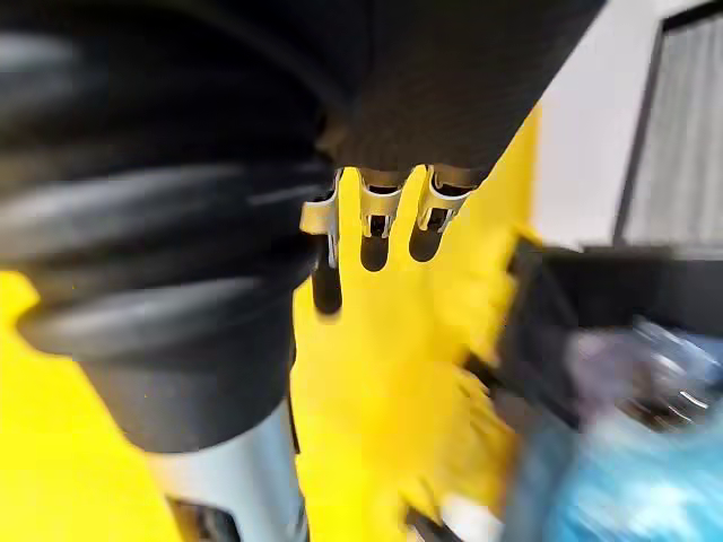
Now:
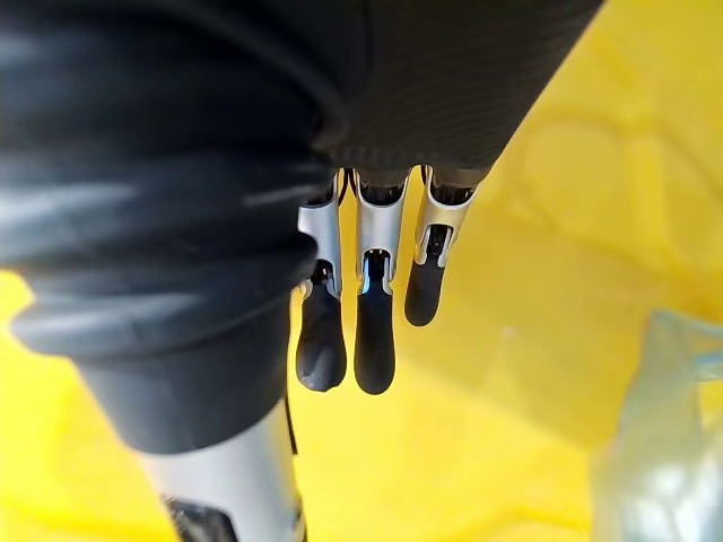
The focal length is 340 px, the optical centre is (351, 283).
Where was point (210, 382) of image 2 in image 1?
on the gripper
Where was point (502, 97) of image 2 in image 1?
on the gripper
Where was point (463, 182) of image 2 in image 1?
on the gripper
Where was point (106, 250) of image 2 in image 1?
on the gripper
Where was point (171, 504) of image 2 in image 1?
on the gripper
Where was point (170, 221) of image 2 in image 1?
on the gripper
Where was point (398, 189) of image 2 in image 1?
on the gripper
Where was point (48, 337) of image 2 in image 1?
on the gripper
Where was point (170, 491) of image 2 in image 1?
on the gripper
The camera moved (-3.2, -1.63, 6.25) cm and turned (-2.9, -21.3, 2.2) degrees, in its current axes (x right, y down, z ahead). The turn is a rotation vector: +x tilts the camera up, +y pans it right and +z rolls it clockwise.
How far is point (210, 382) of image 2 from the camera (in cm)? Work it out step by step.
Match in image 1: it moves with the camera, so can't triangulate
Estimated depth ≈ 5.5 cm
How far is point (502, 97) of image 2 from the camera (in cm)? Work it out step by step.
Match in image 1: it moves with the camera, so can't triangulate
Estimated depth ≈ 6.1 cm
